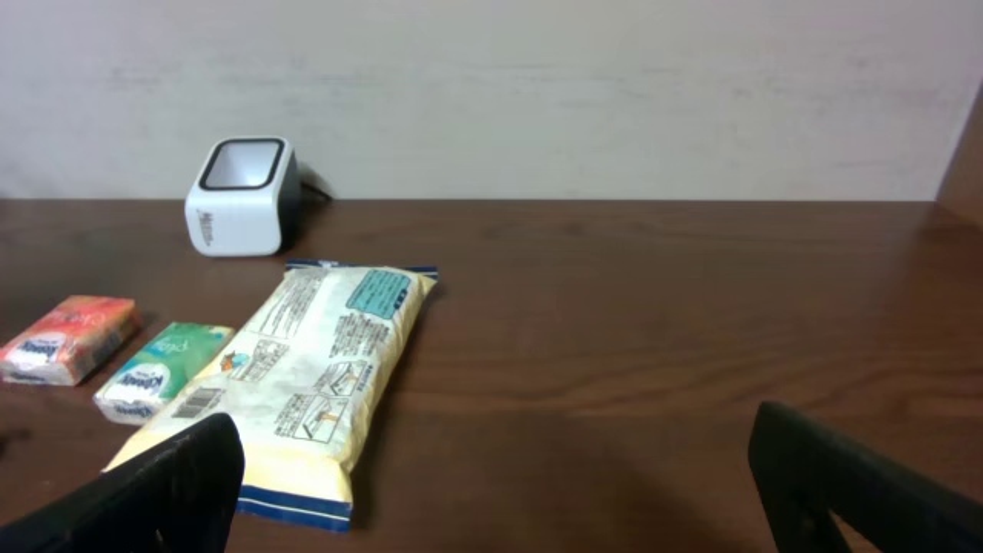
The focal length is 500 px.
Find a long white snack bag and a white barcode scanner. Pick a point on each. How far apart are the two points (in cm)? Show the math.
Long white snack bag: at (315, 377), depth ~ 29.1 cm
White barcode scanner: at (240, 195), depth ~ 46.6 cm
Gap in the image plane ~ 18.8 cm
Depth gap = 46.6 - 29.1 = 17.5 cm
Straight-line distance = sqrt(gap in the image plane**2 + depth gap**2) = sqrt(18.8**2 + 17.5**2) = 25.7 cm
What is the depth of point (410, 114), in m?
0.561
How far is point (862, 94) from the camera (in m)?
0.541
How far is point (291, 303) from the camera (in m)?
0.355
